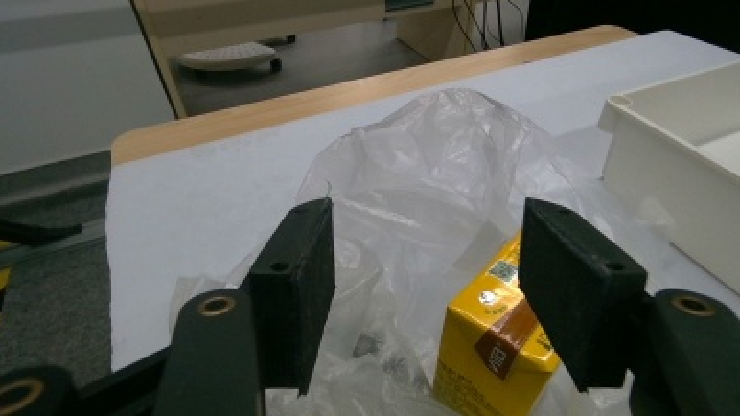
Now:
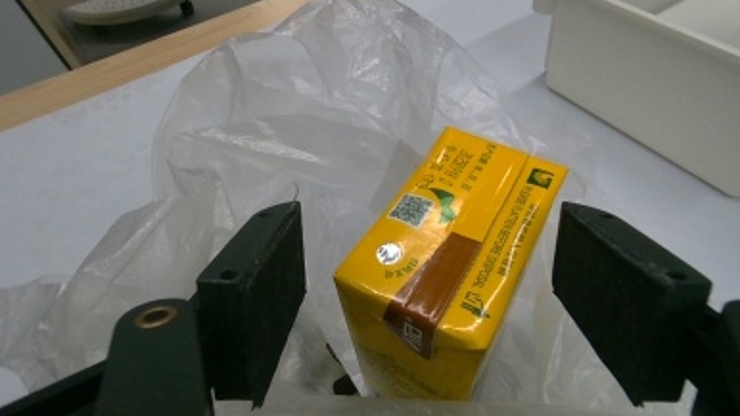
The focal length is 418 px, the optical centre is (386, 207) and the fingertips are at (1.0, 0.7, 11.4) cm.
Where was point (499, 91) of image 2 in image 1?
[572, 172]
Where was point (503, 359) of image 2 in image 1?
out of view
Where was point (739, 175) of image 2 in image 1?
out of view
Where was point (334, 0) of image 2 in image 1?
[437, 98]
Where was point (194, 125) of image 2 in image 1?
[325, 191]
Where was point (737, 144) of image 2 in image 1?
out of view
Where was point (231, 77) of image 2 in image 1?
[355, 156]
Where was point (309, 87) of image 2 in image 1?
[416, 169]
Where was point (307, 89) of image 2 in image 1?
[414, 170]
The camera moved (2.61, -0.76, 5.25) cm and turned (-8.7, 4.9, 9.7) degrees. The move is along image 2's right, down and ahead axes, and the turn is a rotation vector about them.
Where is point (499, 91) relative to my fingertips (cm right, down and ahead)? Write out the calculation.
In image 1: (572, 172)
Lens distortion: too large to triangulate
Depth by eye ≈ 30.4 cm
Right of the camera = (x − centre x) × depth / focal length = (499 − 386) × 30.4 / 418 = 8.2 cm
Down from the camera = (y − centre y) × depth / focal length = (91 − 207) × 30.4 / 418 = -8.4 cm
From the fingertips = (right, down, depth) − fingertips = (8.2, -8.4, 30.4) − (1.0, 0.7, 11.4) = (7.2, -9.1, 19.0) cm
Between the fingers? no
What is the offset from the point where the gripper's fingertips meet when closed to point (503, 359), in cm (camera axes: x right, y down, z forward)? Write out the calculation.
In image 1: out of view, so can't triangulate
Depth by eye ≈ 18.8 cm
Right of the camera = (x − centre x) × depth / focal length = (503 − 386) × 18.8 / 418 = 5.3 cm
Down from the camera = (y − centre y) × depth / focal length = (359 − 207) × 18.8 / 418 = 6.8 cm
From the fingertips = (right, down, depth) − fingertips = (5.3, 6.8, 18.8) − (1.0, 0.7, 11.4) = (4.3, 6.1, 7.4) cm
Between the fingers? no
